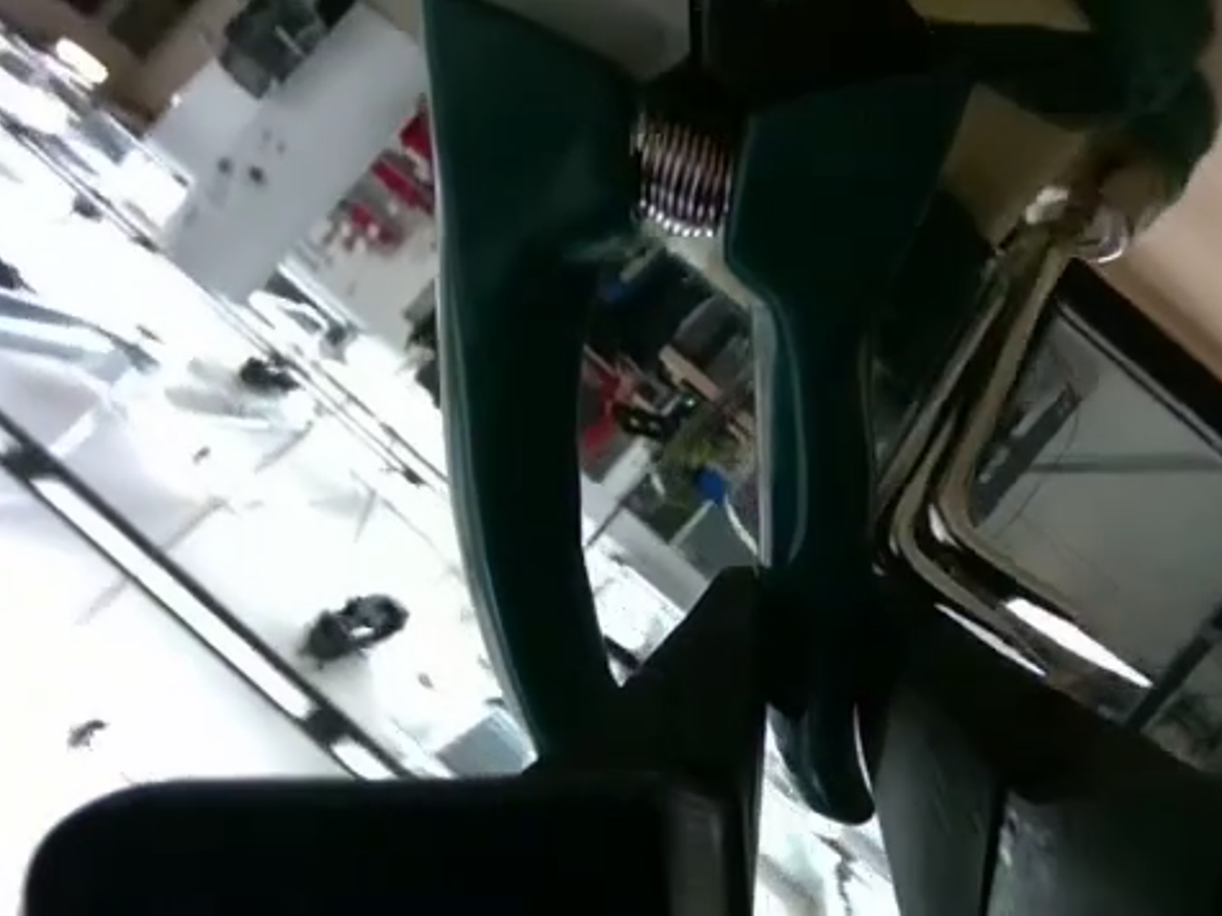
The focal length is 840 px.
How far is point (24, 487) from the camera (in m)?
2.331
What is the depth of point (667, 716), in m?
0.067
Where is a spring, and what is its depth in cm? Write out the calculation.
Pixel: (685, 160)
Edges: (671, 232), (687, 128)
Span in the image = √((687 − 671)² + (232 − 128)²) = 105 px
Actual span ≈ 1.1 cm
Depth = focal length × actual span ÷ span in the image = 840 × 1.1 ÷ 105 = 8.8 cm
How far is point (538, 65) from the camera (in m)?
0.087
